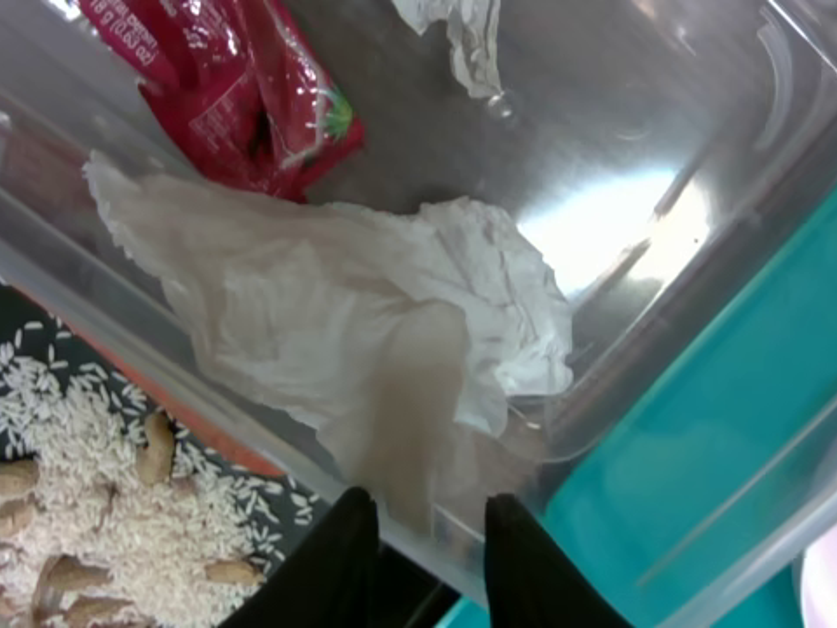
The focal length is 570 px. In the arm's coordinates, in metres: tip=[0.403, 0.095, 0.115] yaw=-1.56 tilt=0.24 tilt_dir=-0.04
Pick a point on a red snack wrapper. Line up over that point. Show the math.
Red snack wrapper: at (246, 102)
Going straight down, the gripper lands at: (426, 338)
Offset right in the image ≈ -0.052 m
Offset up in the image ≈ 0.078 m
Image right, in the arm's axes = (cos(yaw), sin(yaw)) = (cos(-1.56), sin(-1.56)) = (0.011, -1.000)
Image up, in the arm's axes = (-sin(yaw), cos(yaw)) = (1.000, 0.011)
Move = offset right × image right + offset up × image up = -0.052 × (0.011, -1.000) + 0.078 × (1.000, 0.011) = (0.077, 0.053) m
Goal = tip + move = (0.403, 0.095) + (0.077, 0.053) = (0.480, 0.148) m
Length of the move = √(0.077² + 0.053²) = 0.093 m
Lined up to begin with (within 0.02 m)? 0.093 ≥ 0.02, so no
